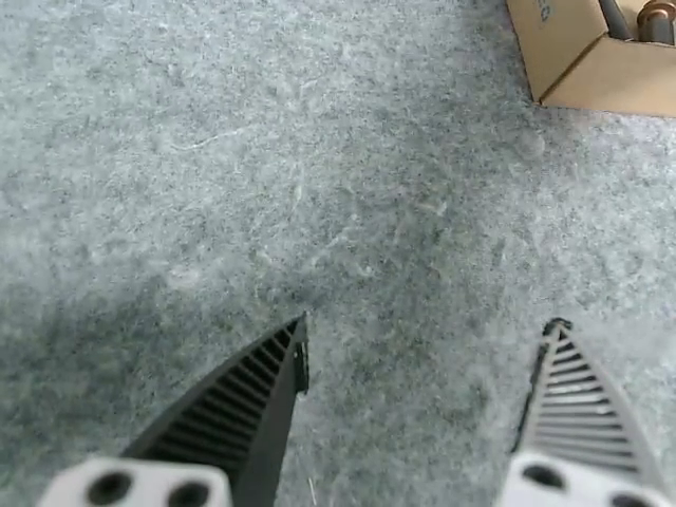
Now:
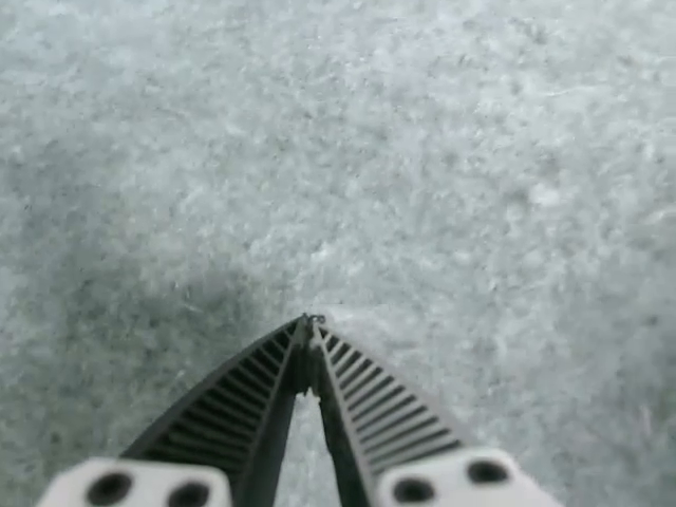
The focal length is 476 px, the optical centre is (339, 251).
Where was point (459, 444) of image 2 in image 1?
on the gripper
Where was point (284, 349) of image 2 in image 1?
on the gripper
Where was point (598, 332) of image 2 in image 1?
hidden
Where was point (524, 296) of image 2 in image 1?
hidden
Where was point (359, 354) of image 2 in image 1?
on the gripper
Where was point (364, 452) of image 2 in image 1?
on the gripper
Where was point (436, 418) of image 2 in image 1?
on the gripper
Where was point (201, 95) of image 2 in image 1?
out of view
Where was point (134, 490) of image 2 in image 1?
on the gripper
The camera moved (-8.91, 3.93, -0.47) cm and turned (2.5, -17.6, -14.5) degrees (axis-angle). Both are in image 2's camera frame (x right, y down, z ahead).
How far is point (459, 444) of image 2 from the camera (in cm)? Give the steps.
Match in image 1: it moves with the camera, so can't triangulate
Estimated depth ≈ 8.0 cm
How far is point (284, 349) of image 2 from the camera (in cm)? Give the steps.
Match in image 1: it moves with the camera, so can't triangulate
Estimated depth ≈ 11.6 cm
